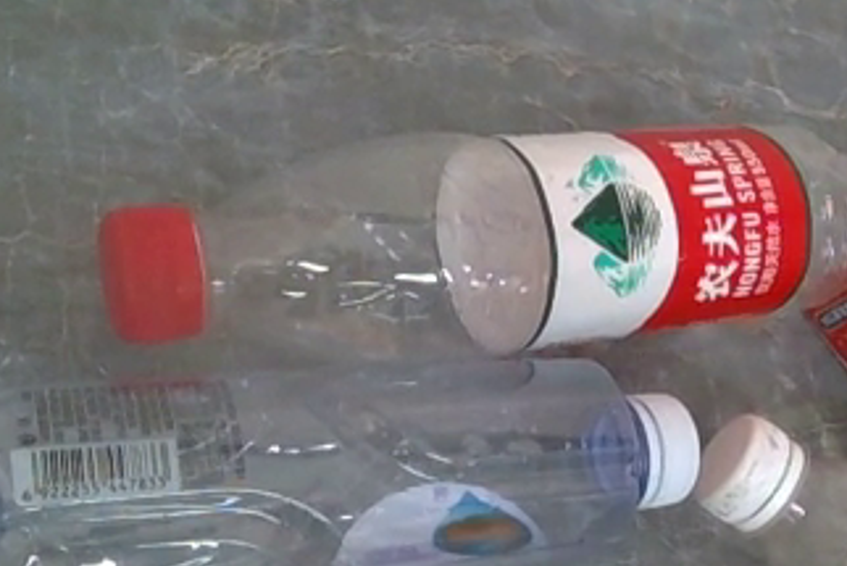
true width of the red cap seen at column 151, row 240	2.3 centimeters
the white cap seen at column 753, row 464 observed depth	29.3 centimeters
